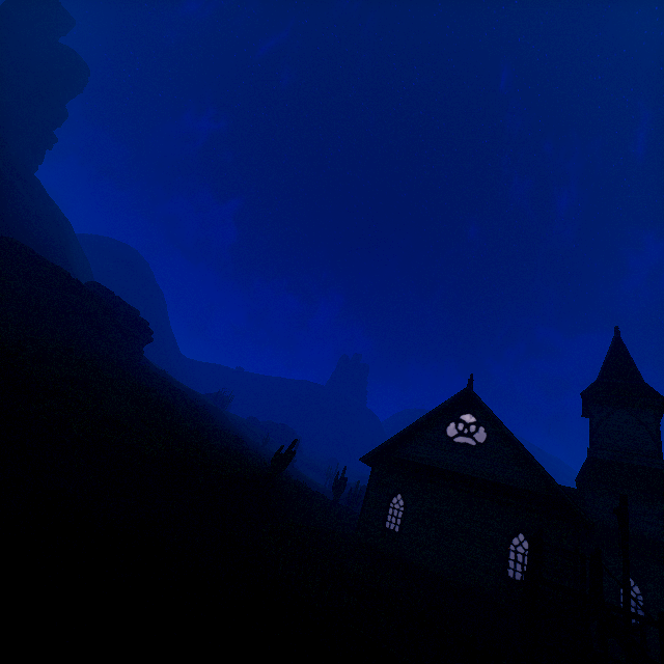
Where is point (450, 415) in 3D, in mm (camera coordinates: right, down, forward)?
(6944, 4882, 19406)

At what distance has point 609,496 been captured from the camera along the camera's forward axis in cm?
1847

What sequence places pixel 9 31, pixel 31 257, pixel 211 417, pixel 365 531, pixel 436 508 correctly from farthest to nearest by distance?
pixel 9 31
pixel 211 417
pixel 31 257
pixel 365 531
pixel 436 508

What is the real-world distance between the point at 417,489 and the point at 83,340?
27.9 m

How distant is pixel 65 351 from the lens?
20875 mm

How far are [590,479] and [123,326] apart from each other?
42779 mm

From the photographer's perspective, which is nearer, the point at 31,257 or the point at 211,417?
the point at 31,257

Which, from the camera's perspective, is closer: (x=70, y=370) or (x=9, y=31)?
(x=70, y=370)

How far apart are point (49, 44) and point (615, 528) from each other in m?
97.0

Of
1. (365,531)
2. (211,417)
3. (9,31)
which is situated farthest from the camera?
(9,31)

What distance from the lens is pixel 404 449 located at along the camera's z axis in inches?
780

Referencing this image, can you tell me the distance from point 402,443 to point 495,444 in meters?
5.16

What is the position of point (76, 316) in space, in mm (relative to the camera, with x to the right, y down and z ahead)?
(-22736, -1337, 29516)

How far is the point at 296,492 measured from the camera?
2456 cm

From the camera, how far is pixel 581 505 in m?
18.8

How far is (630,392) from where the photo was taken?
67.8ft

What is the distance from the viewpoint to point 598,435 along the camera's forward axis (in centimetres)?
2050

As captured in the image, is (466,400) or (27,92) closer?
(466,400)

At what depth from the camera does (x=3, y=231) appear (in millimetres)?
38594

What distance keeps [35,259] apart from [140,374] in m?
13.9

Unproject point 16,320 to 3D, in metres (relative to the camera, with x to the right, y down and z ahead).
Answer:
(-20.85, -0.79, 21.91)

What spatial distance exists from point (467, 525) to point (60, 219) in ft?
233

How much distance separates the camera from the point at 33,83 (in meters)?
54.4
